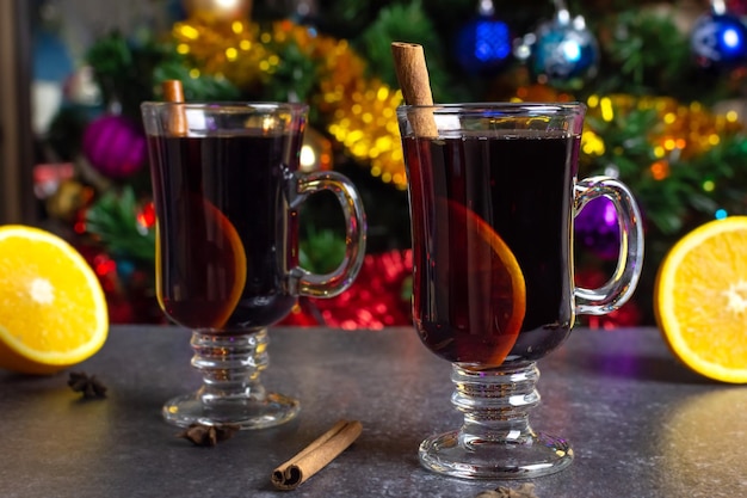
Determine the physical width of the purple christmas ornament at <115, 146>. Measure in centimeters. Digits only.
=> 5.1
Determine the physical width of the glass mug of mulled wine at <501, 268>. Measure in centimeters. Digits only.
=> 8.7
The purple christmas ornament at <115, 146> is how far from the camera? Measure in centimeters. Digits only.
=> 133.1
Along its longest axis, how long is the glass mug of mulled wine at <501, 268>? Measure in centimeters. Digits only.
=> 14.5
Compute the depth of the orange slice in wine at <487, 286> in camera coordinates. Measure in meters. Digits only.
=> 0.681
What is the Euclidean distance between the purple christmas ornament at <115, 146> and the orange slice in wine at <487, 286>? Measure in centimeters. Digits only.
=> 69.9
